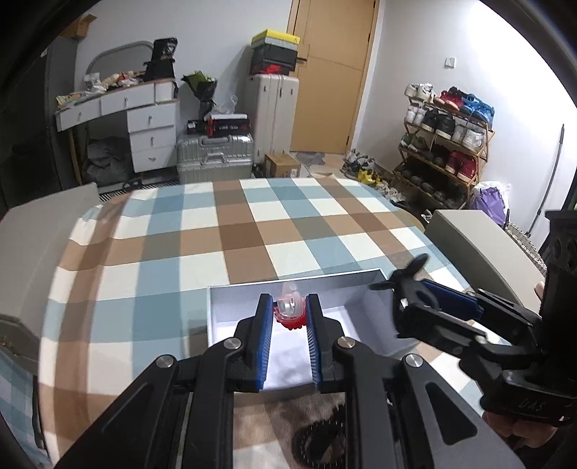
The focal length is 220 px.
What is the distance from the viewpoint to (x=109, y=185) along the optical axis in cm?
120.8

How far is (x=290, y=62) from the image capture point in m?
1.192

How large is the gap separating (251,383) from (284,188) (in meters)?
0.465

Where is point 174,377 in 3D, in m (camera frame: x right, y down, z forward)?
(-0.040, 0.046, 0.061)

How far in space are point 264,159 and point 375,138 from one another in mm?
1278

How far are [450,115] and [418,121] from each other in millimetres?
252

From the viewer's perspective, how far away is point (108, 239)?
28.8cm

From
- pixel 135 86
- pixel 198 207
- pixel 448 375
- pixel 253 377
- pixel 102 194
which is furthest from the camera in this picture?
pixel 102 194

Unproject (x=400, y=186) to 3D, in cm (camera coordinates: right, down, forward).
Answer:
(89.5, -48.7, 158.6)

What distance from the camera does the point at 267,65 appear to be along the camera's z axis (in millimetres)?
1162

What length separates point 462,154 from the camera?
99.0 cm

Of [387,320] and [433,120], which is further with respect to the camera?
[433,120]

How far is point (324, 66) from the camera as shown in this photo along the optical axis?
157.0 cm

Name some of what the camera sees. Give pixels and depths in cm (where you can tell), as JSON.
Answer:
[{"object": "checked table", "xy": [252, 231], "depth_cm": 35.9}, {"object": "red-and-clear clip", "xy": [289, 310]}]

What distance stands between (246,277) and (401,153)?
68.57 inches

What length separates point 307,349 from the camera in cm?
21.5

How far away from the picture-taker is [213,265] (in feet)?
0.955

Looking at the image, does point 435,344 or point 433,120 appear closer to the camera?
point 435,344
